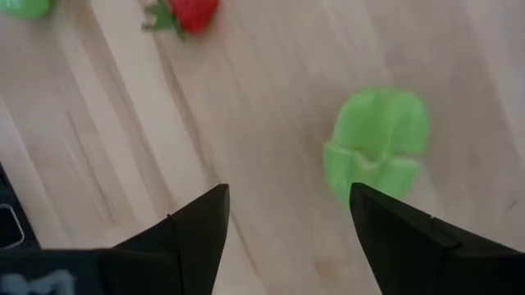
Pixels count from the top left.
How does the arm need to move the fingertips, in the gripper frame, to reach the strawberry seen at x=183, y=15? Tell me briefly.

Should be 62 millimeters left, 77 millimeters up and 92 millimeters forward.

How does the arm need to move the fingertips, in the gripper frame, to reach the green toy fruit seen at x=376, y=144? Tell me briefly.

Should be 48 millimeters right, 10 millimeters up and 34 millimeters forward.

